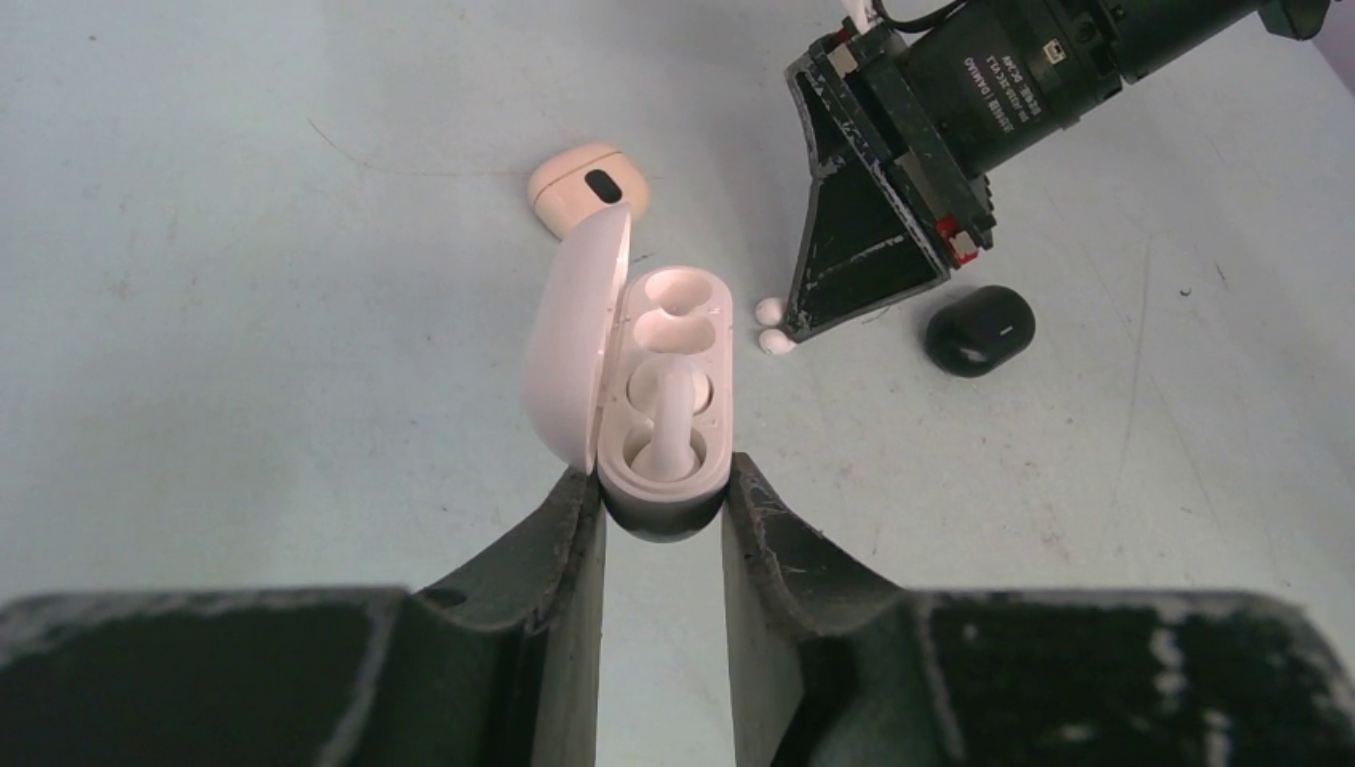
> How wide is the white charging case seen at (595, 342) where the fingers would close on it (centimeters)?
3.9 centimeters.
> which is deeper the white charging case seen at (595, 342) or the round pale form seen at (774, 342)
The round pale form.
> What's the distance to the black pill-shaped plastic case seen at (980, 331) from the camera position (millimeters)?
339 millimeters.
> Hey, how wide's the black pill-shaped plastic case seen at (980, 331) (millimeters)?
37 millimeters.
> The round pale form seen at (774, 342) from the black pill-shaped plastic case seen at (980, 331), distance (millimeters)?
106 millimeters.
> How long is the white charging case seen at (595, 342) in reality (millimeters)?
64 millimeters.
